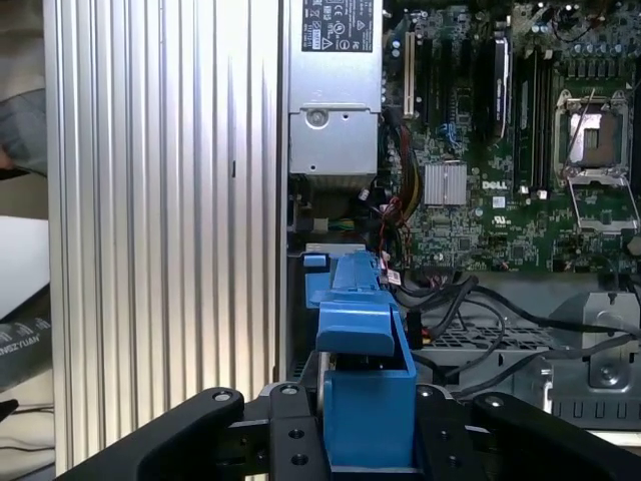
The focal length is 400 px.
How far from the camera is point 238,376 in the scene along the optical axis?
45.9cm

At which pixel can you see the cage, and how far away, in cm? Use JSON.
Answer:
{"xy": [482, 336], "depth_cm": 39.4}

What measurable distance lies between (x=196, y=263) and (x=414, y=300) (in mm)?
251

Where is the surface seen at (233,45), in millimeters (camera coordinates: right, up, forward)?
(-98, 228, 450)

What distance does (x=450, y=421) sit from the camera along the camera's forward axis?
101 mm

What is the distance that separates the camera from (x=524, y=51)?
0.408 metres

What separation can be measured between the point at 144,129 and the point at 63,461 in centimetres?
40.6

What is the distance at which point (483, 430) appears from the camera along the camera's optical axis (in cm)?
10.6

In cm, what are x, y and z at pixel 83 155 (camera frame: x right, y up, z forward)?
(-27.6, 10.5, 45.9)

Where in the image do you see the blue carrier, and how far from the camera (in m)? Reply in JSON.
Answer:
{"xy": [367, 391], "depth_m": 0.104}

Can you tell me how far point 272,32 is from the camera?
1.475 ft

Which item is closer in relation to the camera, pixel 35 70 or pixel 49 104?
pixel 49 104

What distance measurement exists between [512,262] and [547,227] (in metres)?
0.053

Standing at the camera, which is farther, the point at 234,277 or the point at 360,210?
the point at 234,277

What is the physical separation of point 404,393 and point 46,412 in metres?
0.702

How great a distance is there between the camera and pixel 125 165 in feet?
1.495

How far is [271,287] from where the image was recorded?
17.97 inches

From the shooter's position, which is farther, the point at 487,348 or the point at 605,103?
the point at 605,103

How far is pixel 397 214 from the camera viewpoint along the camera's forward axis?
37.3cm
